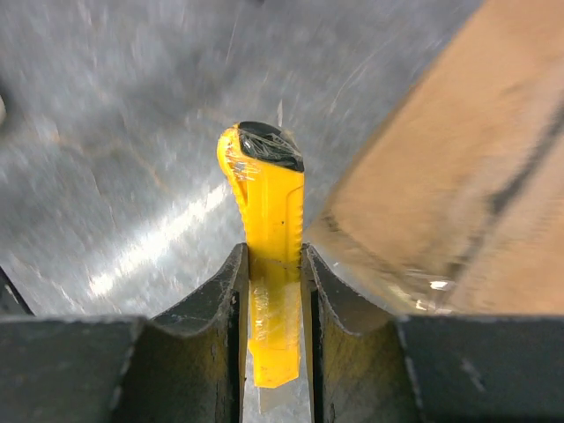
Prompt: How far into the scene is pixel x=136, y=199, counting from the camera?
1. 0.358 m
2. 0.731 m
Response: 1

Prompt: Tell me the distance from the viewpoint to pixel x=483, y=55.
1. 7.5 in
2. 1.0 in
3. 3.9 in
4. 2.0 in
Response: 1

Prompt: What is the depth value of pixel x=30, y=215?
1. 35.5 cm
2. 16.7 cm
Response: 1

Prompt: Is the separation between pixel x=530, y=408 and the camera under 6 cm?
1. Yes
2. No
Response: 1

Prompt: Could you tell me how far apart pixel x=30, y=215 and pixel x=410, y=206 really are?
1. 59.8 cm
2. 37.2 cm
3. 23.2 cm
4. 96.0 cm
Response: 2

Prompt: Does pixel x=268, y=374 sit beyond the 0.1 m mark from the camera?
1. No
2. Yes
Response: 2

